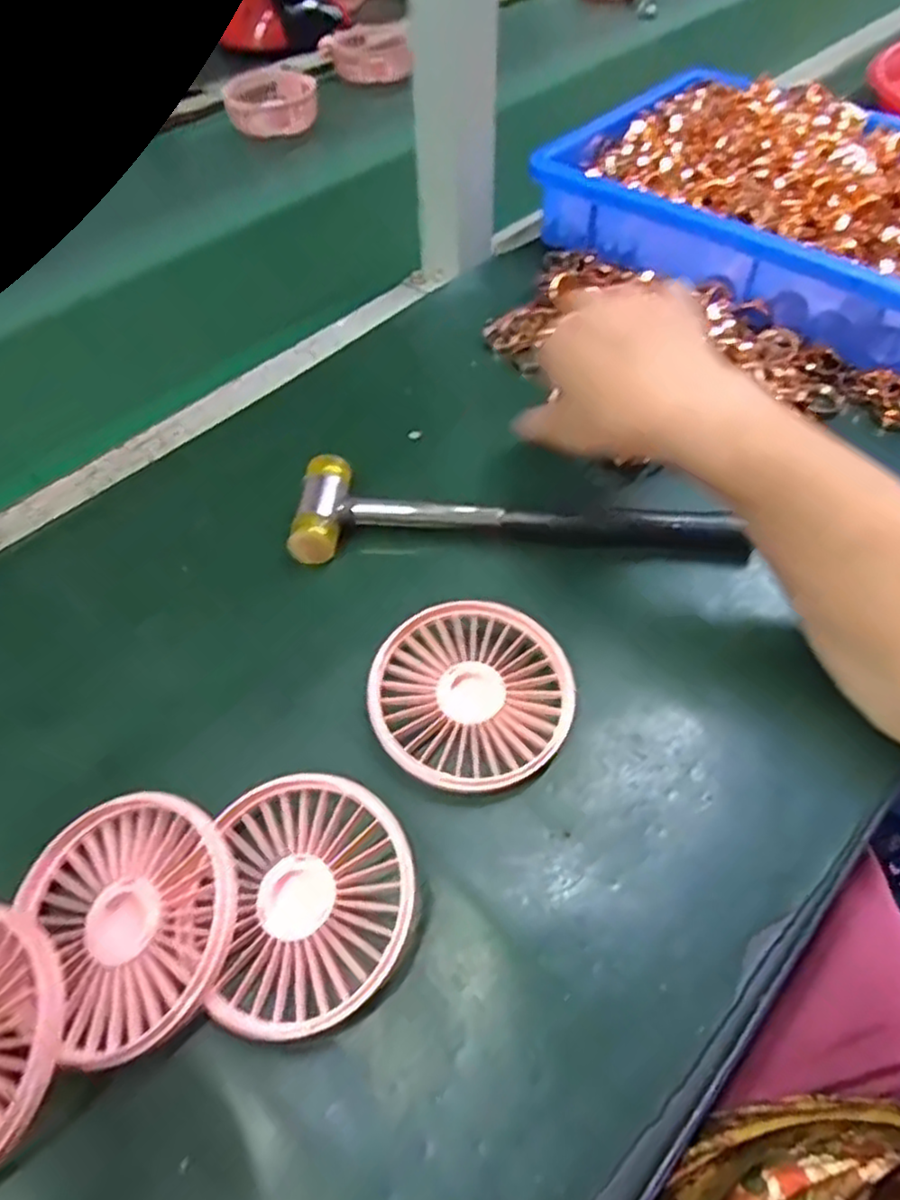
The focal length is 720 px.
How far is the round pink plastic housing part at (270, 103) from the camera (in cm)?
73.2
